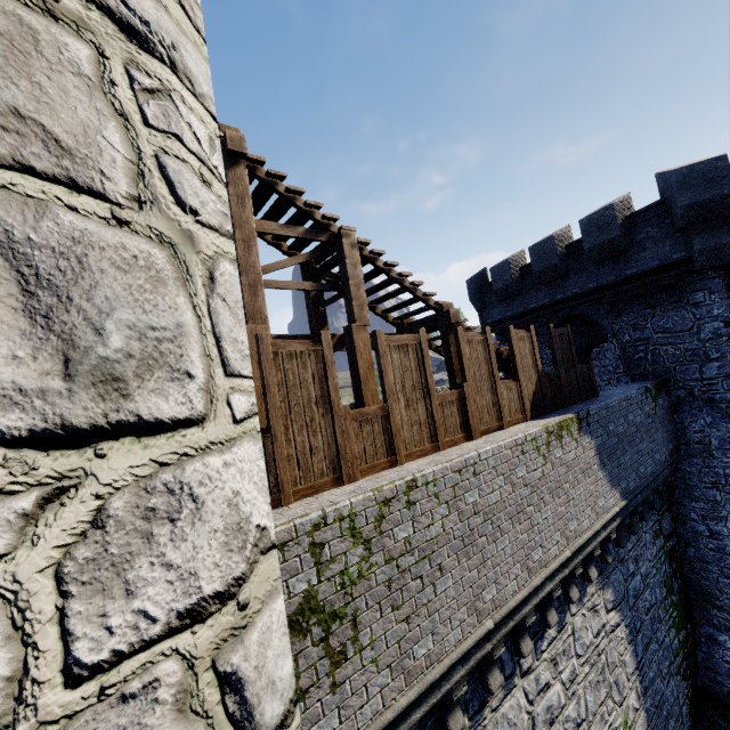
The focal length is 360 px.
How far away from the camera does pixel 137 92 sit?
1.38 metres

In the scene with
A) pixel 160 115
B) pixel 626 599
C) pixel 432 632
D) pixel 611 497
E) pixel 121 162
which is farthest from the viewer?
pixel 626 599

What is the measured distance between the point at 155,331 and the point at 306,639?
3.98 meters

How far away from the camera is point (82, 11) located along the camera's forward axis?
1271mm

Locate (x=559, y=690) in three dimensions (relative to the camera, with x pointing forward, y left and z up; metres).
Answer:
(7.23, -3.85, -6.45)

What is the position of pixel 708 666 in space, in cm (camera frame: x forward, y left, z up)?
(1171, -1103, -968)

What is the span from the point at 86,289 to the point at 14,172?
355mm

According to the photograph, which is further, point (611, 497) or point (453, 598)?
point (611, 497)

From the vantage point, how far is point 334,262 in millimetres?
7895

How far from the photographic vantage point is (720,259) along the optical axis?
443 inches

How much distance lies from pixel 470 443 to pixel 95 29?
6741 mm

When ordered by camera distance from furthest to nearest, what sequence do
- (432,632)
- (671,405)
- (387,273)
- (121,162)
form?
(671,405), (387,273), (432,632), (121,162)

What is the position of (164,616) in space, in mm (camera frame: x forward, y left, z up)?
(1154, 633, -795)

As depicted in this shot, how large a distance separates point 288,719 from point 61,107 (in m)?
2.41

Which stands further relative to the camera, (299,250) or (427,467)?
(299,250)

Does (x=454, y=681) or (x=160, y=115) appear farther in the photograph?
(x=454, y=681)

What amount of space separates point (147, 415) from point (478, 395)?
6845 mm

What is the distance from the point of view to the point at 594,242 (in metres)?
13.8

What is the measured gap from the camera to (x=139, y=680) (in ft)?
3.53

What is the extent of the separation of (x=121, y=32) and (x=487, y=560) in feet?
22.4

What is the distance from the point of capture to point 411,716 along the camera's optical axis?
4.59m

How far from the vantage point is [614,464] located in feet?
30.3

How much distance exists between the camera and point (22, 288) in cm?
102
